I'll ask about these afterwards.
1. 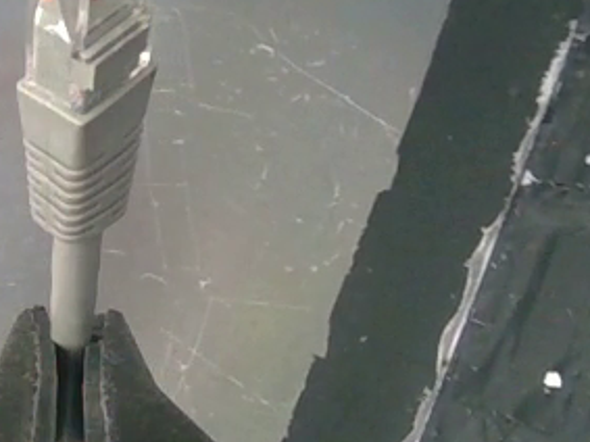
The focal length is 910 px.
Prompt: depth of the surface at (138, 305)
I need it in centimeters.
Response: Depth: 47.4 centimeters.

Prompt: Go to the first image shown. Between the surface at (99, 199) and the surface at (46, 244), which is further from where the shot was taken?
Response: The surface at (46, 244) is deeper.

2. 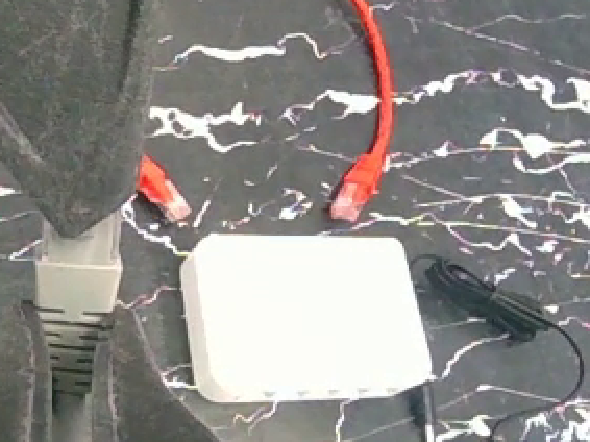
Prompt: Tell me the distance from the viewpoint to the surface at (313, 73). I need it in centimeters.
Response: 49.6 centimeters from the camera.

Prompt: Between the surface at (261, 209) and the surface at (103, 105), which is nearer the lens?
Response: It looks like the surface at (103, 105) is nearer.

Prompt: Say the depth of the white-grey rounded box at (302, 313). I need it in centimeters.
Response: Roughly 40.3 centimeters from the viewpoint.

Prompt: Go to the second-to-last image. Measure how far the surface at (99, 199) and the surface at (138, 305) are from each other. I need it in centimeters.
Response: My estimate is 37.8 centimeters.

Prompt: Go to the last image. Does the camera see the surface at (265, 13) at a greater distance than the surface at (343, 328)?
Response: yes

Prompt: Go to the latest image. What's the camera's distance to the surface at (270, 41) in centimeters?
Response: Looks like 49.3 centimeters.

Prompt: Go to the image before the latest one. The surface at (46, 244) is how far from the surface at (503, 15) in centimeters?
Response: Around 27.2 centimeters.

